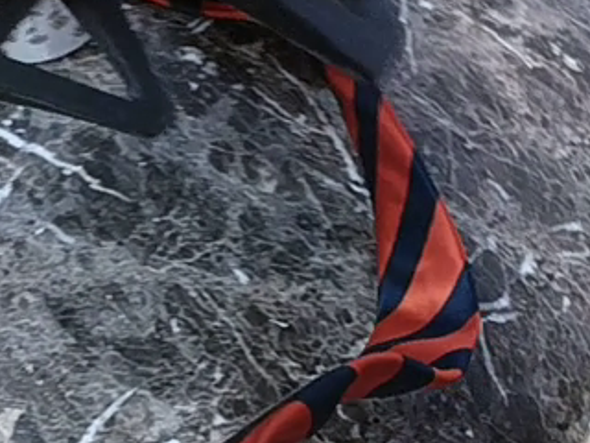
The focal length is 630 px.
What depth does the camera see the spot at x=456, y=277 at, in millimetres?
Roughly 308 millimetres

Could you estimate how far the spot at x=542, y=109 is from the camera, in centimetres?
Roughly 38.4 centimetres

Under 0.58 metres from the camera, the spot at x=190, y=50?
Yes

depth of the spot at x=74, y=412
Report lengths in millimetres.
Roughly 269 millimetres

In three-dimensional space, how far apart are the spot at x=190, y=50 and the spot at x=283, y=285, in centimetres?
Roughly 14.9 centimetres

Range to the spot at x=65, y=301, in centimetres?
Roughly 28.9 centimetres

